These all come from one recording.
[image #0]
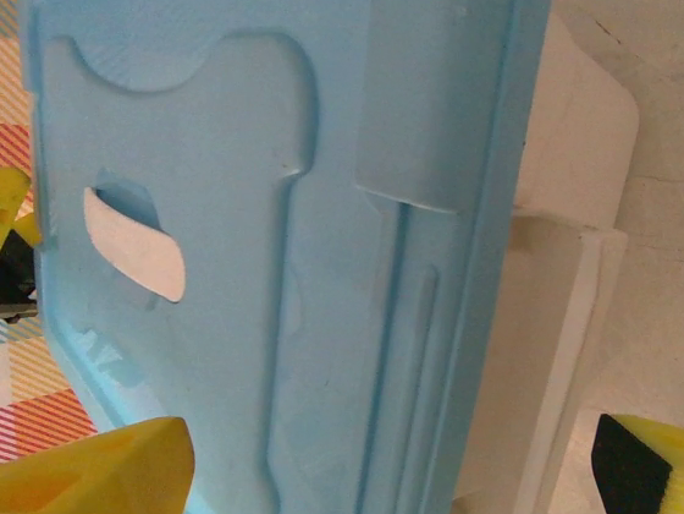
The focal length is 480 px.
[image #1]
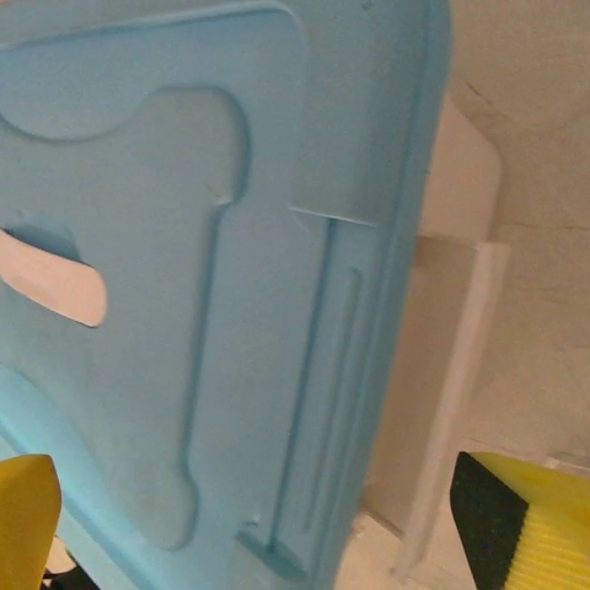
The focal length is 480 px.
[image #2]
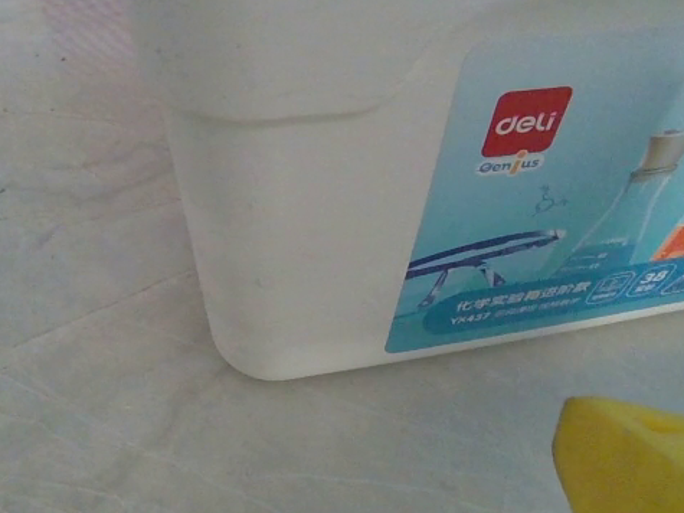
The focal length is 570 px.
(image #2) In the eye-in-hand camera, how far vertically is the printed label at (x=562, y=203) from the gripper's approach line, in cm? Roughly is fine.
up: 2cm
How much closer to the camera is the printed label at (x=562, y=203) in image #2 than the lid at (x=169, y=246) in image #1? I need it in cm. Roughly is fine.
3cm
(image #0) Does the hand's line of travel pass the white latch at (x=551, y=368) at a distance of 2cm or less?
no
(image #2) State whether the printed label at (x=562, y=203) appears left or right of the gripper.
right
